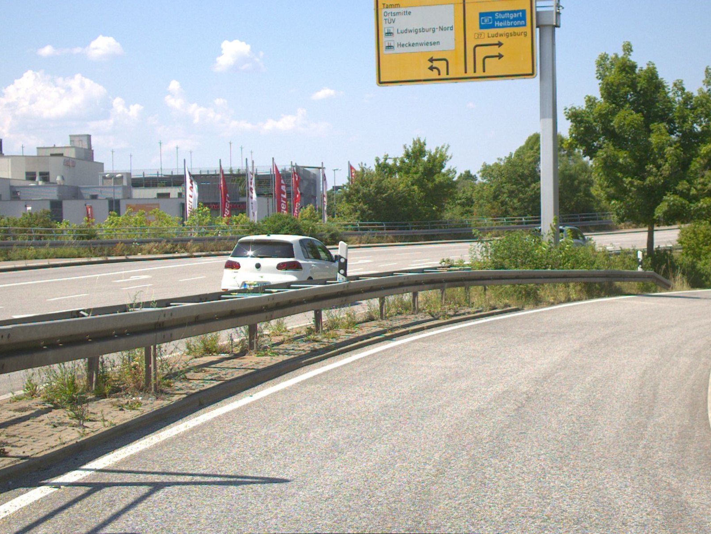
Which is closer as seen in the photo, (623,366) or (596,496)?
(596,496)

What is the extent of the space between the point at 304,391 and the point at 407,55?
2577cm

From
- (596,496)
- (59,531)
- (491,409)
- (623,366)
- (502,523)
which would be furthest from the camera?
(623,366)

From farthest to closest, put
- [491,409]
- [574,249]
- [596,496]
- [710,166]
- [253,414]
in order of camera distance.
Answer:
[710,166] → [574,249] → [491,409] → [253,414] → [596,496]

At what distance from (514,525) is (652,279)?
34.8 m

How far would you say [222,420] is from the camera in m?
12.6

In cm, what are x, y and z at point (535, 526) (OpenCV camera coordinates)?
(97, 139, 820)

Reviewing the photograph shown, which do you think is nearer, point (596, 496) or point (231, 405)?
point (596, 496)

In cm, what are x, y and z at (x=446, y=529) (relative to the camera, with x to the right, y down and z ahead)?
(49, 140, 819)

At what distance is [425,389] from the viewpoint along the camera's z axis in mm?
15594

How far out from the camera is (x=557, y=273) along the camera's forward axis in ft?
113

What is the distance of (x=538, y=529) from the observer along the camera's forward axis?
822cm

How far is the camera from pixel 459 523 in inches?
330

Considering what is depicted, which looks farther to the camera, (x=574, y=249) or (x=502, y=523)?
(x=574, y=249)

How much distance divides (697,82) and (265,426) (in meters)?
39.1

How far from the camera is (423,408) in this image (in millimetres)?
13866

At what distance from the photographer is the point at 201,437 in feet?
37.9

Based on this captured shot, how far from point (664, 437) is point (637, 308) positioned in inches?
856

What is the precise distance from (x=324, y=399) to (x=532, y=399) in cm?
210

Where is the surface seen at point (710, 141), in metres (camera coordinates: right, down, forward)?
(11.41, -3.99, 48.98)

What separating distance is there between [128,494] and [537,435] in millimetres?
4233

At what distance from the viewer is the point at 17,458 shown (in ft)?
32.0

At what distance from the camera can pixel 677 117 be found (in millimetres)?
50238
